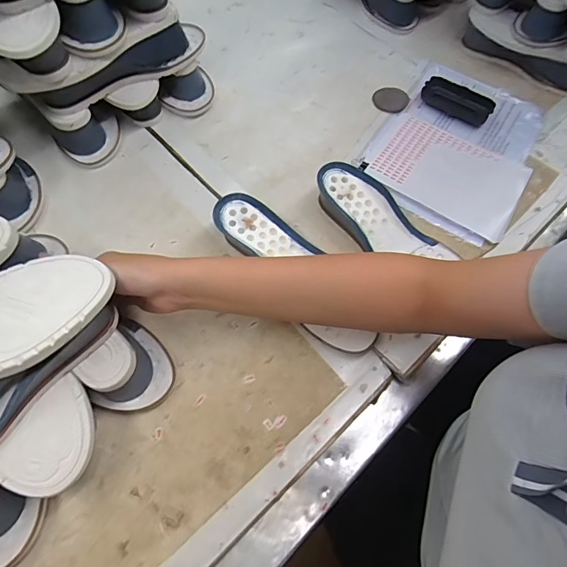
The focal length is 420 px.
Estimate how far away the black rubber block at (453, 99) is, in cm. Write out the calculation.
Edge pixels: (423, 86), (488, 117)
Physical span ≈ 11.5 cm
Span in the image = √((488 − 423)² + (117 − 86)²) = 72 px
Distance = focal length × physical span / span in the image = 420 × 11.5 / 72 = 67.1 cm
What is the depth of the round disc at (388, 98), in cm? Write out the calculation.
Edge pixels: (371, 99), (410, 99)
Physical span ≈ 6.3 cm
Span in the image = 410 − 371 = 39 px
Distance = focal length × physical span / span in the image = 420 × 6.3 / 39 = 67.8 cm
